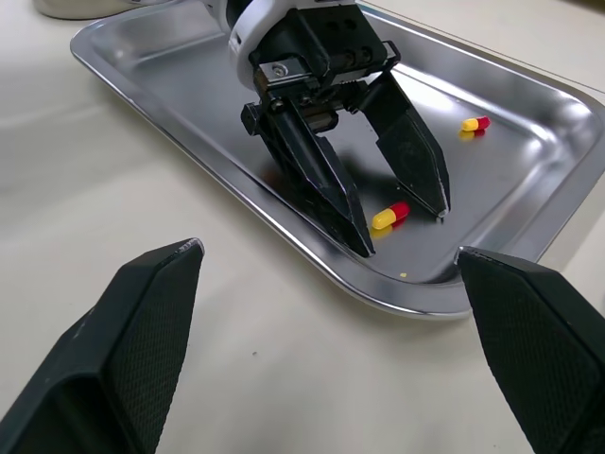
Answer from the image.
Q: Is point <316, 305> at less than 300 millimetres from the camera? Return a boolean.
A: true
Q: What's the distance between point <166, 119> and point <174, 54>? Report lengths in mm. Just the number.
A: 140
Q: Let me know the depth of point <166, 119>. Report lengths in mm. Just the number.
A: 199
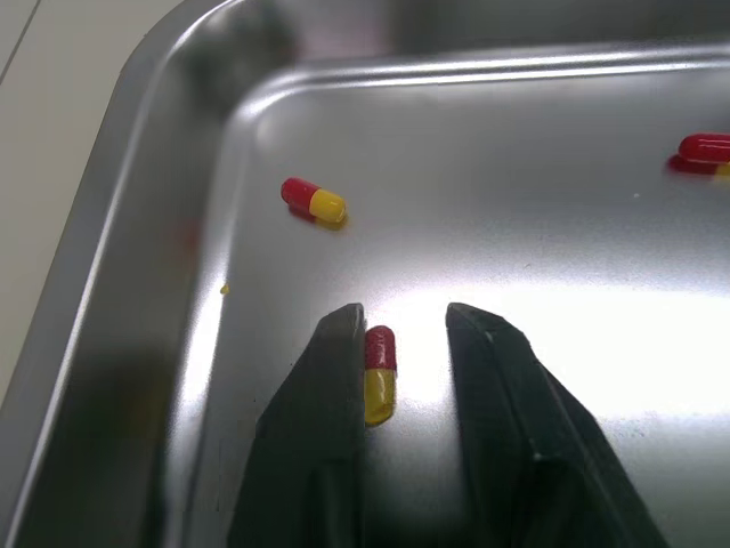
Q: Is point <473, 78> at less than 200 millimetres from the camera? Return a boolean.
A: true
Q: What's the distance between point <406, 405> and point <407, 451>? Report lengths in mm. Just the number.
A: 9
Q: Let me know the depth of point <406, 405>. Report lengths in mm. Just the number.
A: 96
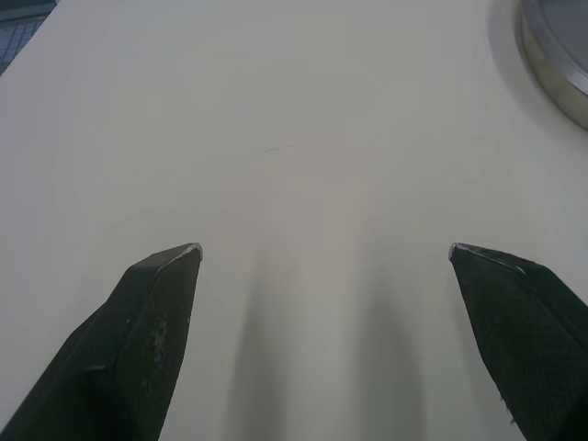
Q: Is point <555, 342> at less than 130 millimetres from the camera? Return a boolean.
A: true
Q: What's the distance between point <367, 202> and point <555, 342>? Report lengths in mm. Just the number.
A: 103
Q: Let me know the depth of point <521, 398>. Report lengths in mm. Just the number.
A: 70
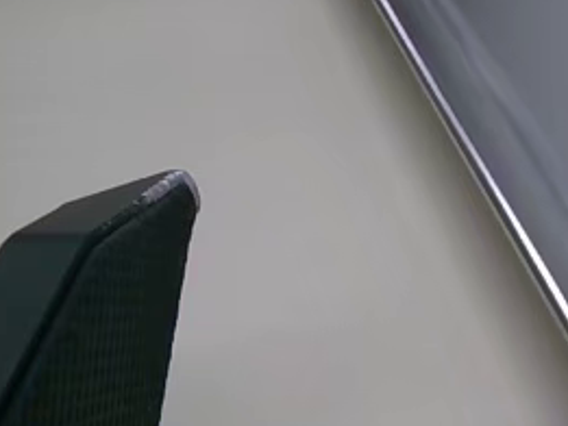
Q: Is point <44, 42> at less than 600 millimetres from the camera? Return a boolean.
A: true
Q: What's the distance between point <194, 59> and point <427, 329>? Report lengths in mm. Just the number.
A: 101
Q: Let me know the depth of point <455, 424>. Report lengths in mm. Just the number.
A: 156
